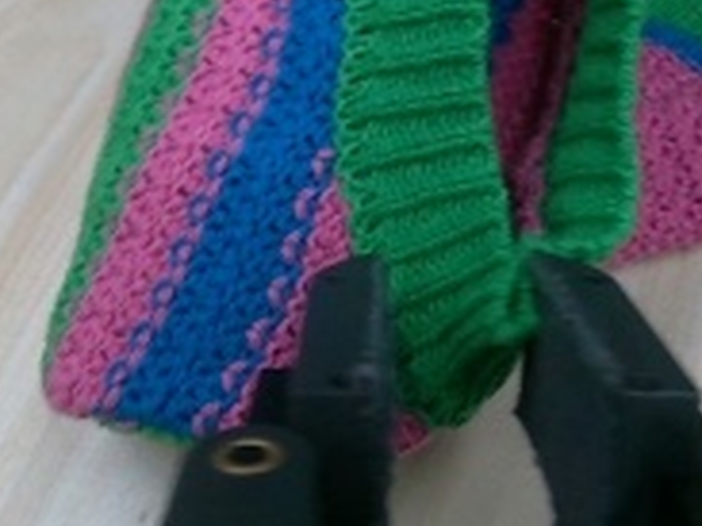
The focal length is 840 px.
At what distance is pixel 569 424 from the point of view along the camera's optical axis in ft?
0.28

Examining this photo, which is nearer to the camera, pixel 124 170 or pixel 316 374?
pixel 316 374

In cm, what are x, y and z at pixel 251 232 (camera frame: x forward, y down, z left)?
(10.4, -0.4, 1.2)

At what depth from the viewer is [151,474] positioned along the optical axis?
14.3 cm

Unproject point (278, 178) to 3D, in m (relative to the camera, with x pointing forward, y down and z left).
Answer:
(0.105, -0.010, 0.009)

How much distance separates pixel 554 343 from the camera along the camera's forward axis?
8.9 cm

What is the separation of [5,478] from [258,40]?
8.9cm

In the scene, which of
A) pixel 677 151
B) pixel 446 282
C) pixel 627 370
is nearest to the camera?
pixel 627 370

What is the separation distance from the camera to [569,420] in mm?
84

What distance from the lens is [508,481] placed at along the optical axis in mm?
133

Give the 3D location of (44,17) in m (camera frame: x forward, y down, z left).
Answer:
(0.194, -0.056, 0.070)

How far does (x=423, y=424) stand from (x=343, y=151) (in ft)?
0.12

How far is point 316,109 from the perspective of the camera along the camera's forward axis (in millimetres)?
106

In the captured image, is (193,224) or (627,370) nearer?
(627,370)

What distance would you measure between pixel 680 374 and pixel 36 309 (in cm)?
12.4

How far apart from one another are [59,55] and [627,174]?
13.2cm

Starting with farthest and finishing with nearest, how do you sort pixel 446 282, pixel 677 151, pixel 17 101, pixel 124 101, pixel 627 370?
pixel 17 101
pixel 677 151
pixel 124 101
pixel 446 282
pixel 627 370

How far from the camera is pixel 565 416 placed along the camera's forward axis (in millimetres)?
85

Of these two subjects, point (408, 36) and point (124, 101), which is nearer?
point (408, 36)

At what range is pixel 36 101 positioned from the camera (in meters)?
0.18

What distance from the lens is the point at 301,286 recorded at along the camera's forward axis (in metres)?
0.10

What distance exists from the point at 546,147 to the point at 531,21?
3.2 cm
